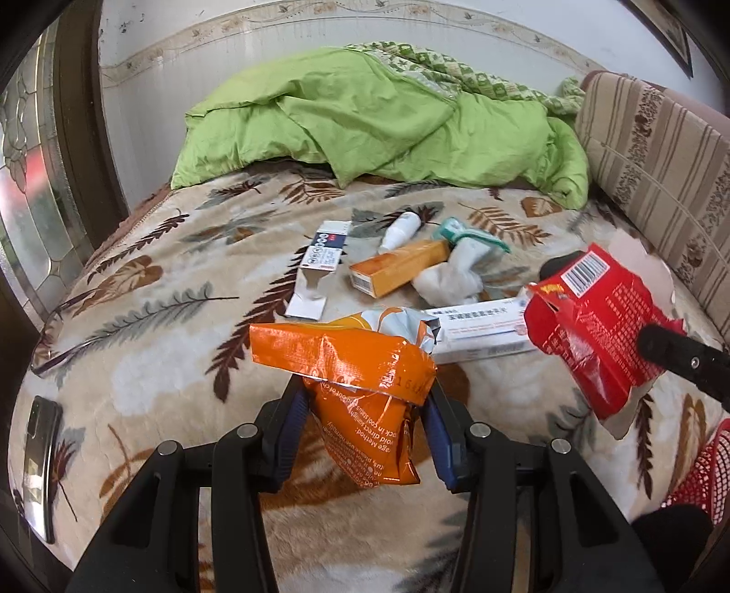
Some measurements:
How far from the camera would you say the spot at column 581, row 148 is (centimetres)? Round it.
49 centimetres
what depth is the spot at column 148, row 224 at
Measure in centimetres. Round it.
44 centimetres
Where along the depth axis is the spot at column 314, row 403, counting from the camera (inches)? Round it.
4 inches
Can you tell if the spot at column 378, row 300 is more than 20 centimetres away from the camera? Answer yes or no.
yes
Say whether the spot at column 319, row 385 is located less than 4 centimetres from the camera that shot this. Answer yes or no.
no
